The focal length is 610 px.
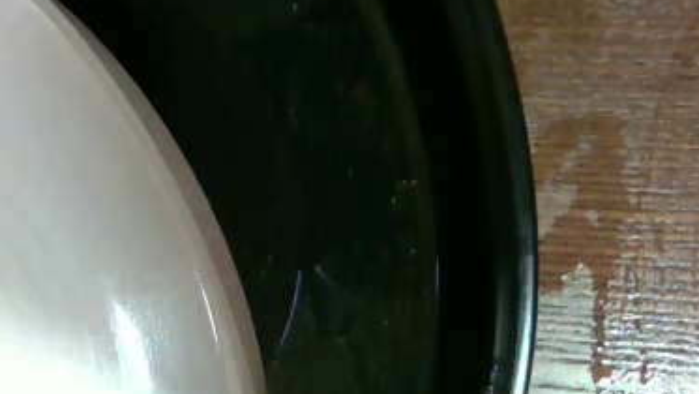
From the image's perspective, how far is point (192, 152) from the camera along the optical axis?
0.457 feet

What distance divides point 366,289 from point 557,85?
0.062m

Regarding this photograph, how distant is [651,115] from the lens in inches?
5.56

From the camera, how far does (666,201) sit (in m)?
0.146

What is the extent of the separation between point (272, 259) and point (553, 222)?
2.57 inches

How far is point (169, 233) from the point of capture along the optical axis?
120 millimetres

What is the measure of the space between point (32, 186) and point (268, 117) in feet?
0.175

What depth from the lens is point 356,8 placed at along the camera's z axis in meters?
0.132

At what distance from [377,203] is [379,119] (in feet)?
0.063

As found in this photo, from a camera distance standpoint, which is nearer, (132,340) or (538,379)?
(132,340)

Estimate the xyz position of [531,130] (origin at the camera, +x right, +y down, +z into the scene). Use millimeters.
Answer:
(39, -15, 141)

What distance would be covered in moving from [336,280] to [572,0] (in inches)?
3.11

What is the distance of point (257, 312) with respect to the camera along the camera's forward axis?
14.8 centimetres

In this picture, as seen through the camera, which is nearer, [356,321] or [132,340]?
[132,340]

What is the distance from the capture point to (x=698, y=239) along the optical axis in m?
0.148

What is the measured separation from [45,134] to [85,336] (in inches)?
1.72

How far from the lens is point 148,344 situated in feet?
0.401

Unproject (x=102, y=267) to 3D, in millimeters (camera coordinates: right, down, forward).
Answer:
(-52, 15, 121)

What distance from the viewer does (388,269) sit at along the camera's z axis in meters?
0.146

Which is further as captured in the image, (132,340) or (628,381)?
(628,381)

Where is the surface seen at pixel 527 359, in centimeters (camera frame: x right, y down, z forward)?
(3.8, 3.5, 13.6)
